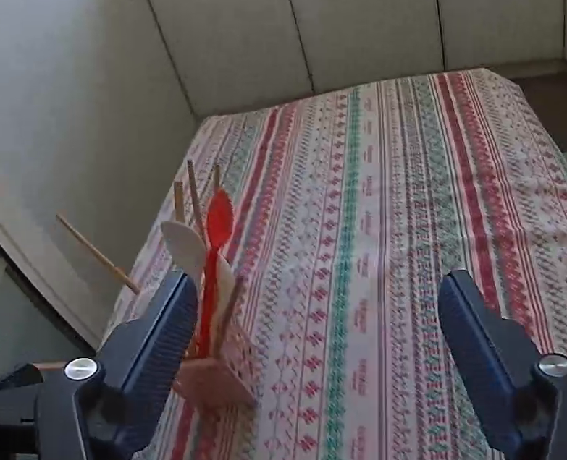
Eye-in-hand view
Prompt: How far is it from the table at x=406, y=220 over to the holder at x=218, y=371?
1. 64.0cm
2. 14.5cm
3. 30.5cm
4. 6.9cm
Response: 3

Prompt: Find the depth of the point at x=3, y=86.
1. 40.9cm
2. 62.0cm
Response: 2

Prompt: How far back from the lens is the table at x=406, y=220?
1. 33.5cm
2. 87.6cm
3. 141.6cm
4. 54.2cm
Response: 4

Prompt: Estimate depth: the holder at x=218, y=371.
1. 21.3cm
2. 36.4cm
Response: 2

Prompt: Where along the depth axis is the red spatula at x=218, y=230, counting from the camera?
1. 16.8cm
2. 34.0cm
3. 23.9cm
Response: 2

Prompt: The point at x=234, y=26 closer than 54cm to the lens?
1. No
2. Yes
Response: 1

